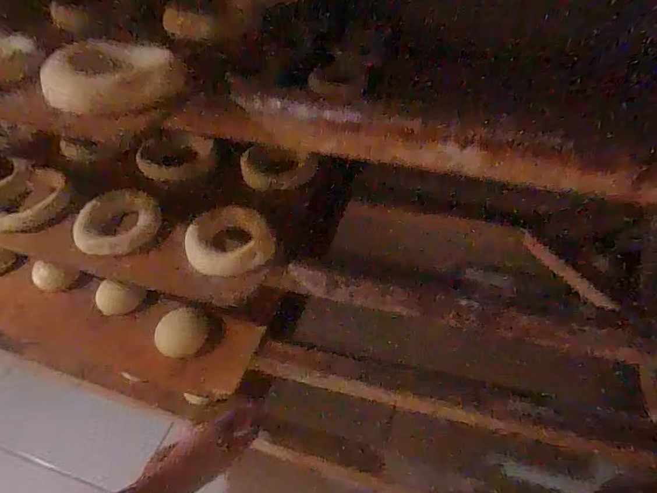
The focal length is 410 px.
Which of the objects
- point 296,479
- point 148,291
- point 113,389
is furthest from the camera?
point 296,479

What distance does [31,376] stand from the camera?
918 mm

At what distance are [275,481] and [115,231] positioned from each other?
59.5cm

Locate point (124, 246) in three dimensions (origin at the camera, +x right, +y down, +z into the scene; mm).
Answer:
(-174, 0, 351)

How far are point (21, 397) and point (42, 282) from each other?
60.6 cm

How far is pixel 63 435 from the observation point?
2.808ft

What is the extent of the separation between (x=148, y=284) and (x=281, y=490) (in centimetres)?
51.2

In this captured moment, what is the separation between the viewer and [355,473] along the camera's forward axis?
1.793 ft

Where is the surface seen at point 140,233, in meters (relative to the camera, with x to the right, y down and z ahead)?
(-0.163, -0.011, 0.356)

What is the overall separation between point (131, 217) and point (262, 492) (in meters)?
0.594

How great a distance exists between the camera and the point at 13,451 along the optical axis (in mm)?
811

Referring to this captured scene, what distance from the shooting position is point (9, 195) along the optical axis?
40.8 centimetres

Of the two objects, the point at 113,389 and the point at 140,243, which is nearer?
the point at 140,243

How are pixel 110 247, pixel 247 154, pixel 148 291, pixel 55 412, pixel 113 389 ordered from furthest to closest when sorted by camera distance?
pixel 55 412
pixel 113 389
pixel 148 291
pixel 247 154
pixel 110 247

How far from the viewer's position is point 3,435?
0.826 meters

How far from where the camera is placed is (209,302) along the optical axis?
440 millimetres

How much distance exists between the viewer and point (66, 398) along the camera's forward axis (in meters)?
0.909

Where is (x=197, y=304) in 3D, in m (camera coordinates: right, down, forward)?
(-0.140, 0.062, 0.440)

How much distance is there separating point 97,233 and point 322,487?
0.612m

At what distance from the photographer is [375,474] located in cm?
53.6

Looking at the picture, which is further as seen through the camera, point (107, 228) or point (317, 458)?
point (317, 458)

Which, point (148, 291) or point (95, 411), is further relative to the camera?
point (95, 411)

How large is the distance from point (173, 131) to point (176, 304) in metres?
0.179
